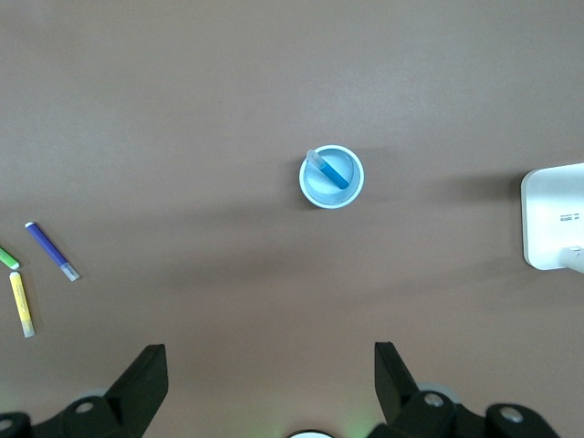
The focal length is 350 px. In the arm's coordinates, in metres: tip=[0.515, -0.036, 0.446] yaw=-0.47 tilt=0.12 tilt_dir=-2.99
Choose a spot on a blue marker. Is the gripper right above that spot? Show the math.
Blue marker: at (330, 172)
Going straight down, the gripper lands at: (311, 206)
Offset right in the image ≈ 0.032 m
Offset up in the image ≈ 0.060 m
Image right, in the arm's axes = (cos(yaw), sin(yaw)) = (cos(-0.47), sin(-0.47)) = (0.892, -0.453)
Image up, in the arm's axes = (-sin(yaw), cos(yaw)) = (0.453, 0.892)
Move = offset right × image right + offset up × image up = 0.032 × (0.892, -0.453) + 0.060 × (0.453, 0.892) = (0.056, 0.039) m
Goal = tip + move = (0.515, -0.036) + (0.056, 0.039) = (0.571, 0.003) m
Length of the move = √(0.056² + 0.039²) = 0.068 m
Lined up (within 0.02 m)? 0.068 ≥ 0.02, so no
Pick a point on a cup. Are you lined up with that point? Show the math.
Cup: at (354, 190)
Going straight down, the gripper lands at: (311, 206)
Offset right in the image ≈ 0.066 m
Offset up in the image ≈ 0.037 m
Image right, in the arm's axes = (cos(yaw), sin(yaw)) = (cos(-0.47), sin(-0.47)) = (0.892, -0.453)
Image up, in the arm's axes = (-sin(yaw), cos(yaw)) = (0.453, 0.892)
Move = offset right × image right + offset up × image up = 0.066 × (0.892, -0.453) + 0.037 × (0.453, 0.892) = (0.076, 0.003) m
Goal = tip + move = (0.515, -0.036) + (0.076, 0.003) = (0.591, -0.033) m
Length of the move = √(0.076² + 0.003²) = 0.076 m
Lined up (within 0.02 m)? 0.076 ≥ 0.02, so no
